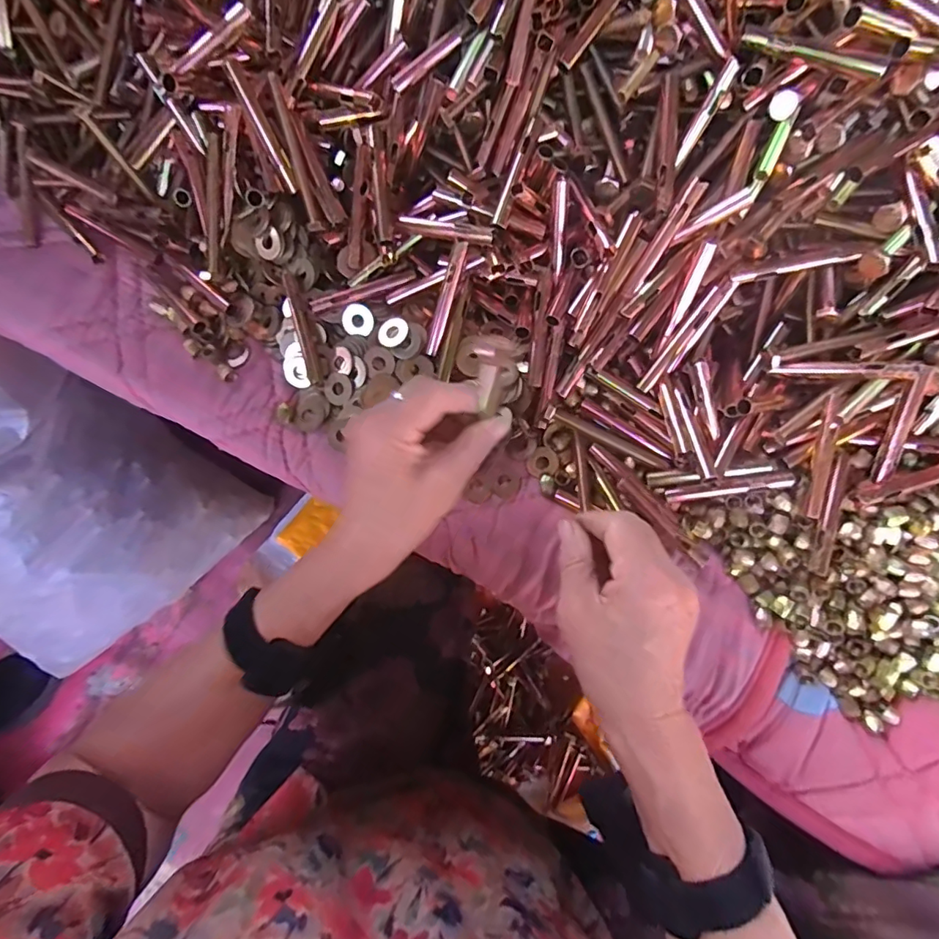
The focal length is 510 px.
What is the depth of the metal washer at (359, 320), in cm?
39.7
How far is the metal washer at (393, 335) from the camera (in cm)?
39.0
